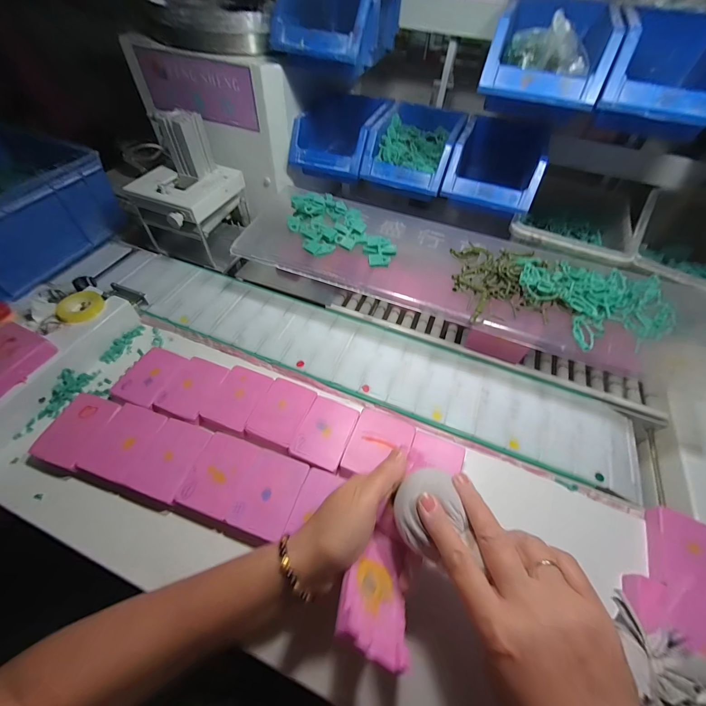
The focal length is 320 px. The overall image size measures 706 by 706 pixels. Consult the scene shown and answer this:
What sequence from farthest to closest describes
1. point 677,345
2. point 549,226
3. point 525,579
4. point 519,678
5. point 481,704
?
point 549,226 → point 677,345 → point 481,704 → point 525,579 → point 519,678

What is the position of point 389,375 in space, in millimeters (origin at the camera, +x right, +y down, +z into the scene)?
(49, 31, 425)

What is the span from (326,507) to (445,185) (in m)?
0.44

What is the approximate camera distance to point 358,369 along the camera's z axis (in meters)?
0.43

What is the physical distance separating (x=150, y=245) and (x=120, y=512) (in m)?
0.44

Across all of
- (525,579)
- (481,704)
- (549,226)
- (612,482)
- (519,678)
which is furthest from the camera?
(549,226)

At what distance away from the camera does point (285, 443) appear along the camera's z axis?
35.5 cm

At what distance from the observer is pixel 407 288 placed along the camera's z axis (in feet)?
1.66

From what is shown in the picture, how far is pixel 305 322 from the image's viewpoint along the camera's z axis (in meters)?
0.48

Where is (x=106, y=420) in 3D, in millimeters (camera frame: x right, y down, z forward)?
(-281, 76, 361)

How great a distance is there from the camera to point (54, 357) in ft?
1.23

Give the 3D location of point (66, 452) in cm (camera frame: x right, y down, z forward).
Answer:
(-30.8, 10.7, 34.1)

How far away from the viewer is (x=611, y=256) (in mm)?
422

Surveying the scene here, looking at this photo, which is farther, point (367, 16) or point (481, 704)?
point (367, 16)

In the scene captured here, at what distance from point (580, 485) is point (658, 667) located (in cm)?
19.2

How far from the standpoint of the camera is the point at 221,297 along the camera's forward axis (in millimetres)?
499

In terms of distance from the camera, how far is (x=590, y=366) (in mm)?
465

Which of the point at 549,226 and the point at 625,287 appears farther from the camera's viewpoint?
the point at 549,226

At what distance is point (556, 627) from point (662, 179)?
2.082 ft

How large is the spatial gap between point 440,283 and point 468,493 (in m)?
0.32

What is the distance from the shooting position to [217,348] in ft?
1.48

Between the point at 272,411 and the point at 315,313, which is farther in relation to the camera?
the point at 315,313

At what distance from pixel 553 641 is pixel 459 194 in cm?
47.8
